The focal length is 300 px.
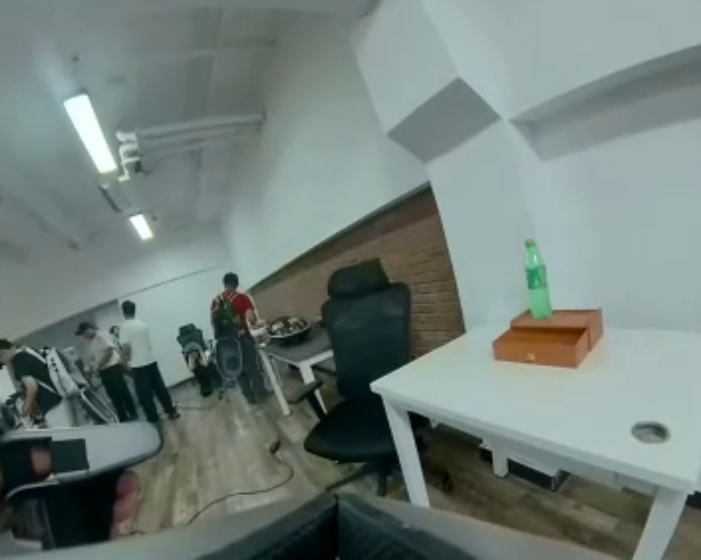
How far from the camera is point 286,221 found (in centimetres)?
285.4

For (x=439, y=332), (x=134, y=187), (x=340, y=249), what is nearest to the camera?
(x=439, y=332)

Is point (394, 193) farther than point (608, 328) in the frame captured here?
Yes

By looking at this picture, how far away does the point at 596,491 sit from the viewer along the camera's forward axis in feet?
2.753

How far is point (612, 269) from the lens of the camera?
86.3 cm

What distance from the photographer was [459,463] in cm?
131.1

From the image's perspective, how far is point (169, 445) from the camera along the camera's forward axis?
248.7 centimetres

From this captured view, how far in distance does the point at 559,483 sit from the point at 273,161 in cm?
312.9

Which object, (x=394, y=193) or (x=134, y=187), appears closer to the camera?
(x=394, y=193)

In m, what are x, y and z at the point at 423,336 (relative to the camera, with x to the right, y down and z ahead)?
(0.466, 0.346, 1.832)

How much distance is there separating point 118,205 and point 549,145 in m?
4.028

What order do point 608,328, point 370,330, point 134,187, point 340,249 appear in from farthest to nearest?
point 134,187
point 340,249
point 370,330
point 608,328

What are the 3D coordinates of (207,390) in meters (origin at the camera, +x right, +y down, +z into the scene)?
(-2.264, 1.657, 4.167)

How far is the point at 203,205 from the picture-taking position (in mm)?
4843

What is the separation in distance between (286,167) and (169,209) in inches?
120.64

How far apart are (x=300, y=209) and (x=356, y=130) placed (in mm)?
1002

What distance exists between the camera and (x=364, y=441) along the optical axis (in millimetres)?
1080

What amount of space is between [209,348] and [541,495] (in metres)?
4.966

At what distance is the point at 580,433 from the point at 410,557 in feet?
1.728

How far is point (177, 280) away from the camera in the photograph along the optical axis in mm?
5074

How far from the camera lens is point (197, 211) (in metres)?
4.991

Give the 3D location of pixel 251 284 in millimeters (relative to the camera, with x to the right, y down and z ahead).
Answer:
(-1616, 47, 4776)

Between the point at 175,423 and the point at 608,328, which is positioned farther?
the point at 175,423
